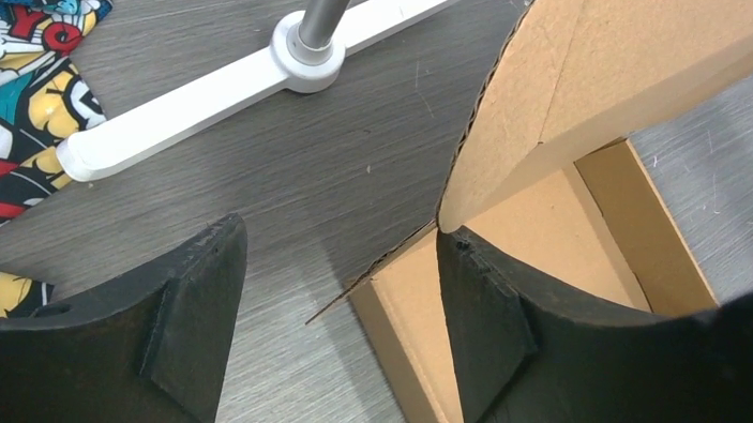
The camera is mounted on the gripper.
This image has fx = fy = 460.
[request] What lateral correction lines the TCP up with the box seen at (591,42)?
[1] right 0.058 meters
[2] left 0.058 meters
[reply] [1] right 0.058 meters
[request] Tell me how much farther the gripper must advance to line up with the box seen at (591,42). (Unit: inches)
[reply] 0.3 inches
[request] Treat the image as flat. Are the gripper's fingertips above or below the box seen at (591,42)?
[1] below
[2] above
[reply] [1] below
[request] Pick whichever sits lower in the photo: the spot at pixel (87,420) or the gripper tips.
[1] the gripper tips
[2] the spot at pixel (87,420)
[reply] [2] the spot at pixel (87,420)
